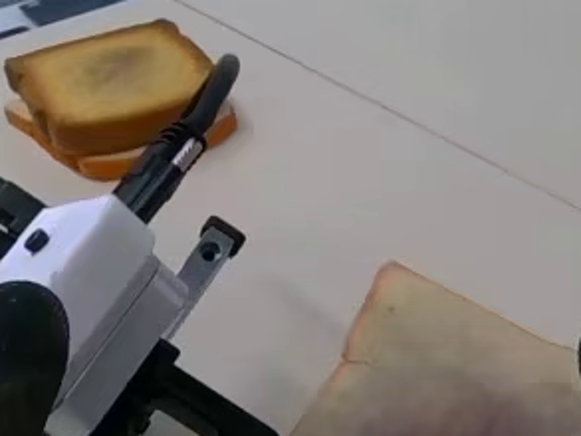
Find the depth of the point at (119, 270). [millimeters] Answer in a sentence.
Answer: That's 170 mm.
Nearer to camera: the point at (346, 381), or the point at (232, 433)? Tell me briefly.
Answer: The point at (232, 433), it seems.
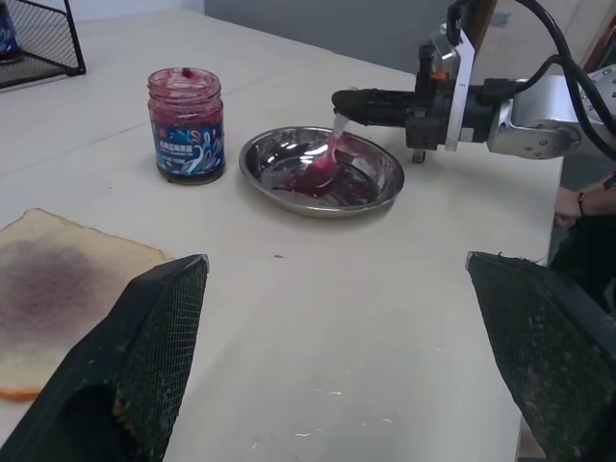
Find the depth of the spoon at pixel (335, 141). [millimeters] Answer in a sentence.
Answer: That's 362 mm.
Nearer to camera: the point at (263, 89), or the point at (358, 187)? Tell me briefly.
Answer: The point at (358, 187), it seems.
